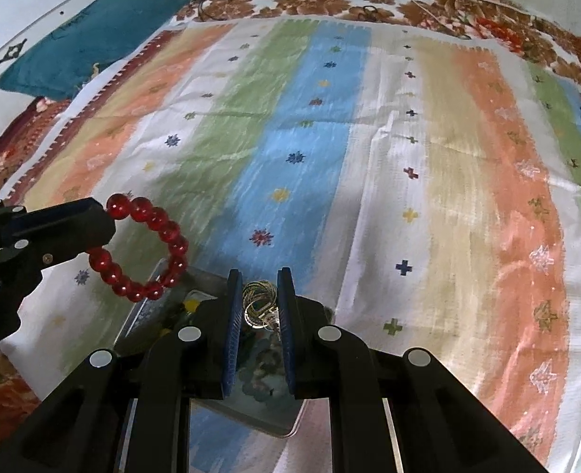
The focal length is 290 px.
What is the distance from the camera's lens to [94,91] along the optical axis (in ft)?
1.717

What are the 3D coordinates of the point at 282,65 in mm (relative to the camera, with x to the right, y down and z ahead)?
(-9, -306, 457)

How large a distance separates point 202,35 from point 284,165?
538 mm

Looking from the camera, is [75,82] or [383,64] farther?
[75,82]

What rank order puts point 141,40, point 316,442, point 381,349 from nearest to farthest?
point 316,442
point 381,349
point 141,40

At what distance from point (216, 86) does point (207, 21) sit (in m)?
0.412

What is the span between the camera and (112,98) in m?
0.490

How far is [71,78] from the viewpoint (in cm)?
50.3

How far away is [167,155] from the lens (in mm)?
371

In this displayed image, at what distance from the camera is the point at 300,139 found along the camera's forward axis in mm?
359

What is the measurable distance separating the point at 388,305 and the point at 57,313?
360mm

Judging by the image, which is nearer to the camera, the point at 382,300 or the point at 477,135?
the point at 382,300

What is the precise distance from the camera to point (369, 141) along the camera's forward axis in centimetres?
34.0

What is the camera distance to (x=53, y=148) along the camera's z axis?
0.430 meters

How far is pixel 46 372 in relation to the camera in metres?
0.214

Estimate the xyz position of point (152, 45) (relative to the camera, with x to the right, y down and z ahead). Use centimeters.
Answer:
(-37.7, -53.0, 61.1)

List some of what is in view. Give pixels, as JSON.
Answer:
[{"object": "red bead bracelet", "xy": [145, 247]}, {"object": "gold chain", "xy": [260, 303]}]

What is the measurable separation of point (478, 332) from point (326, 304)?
0.154m
